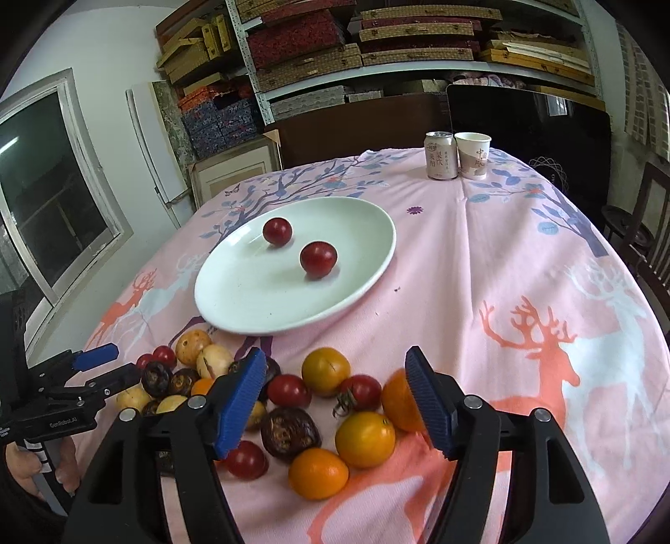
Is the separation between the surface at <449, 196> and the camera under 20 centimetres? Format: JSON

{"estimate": false}

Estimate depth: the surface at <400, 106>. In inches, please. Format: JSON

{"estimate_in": 37.8}

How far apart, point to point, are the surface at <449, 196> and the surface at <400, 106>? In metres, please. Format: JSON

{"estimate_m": 0.897}

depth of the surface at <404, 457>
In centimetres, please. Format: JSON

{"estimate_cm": 13.4}

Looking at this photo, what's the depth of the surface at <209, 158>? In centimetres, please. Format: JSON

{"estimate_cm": 128.4}

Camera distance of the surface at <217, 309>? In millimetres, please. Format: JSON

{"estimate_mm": 274}

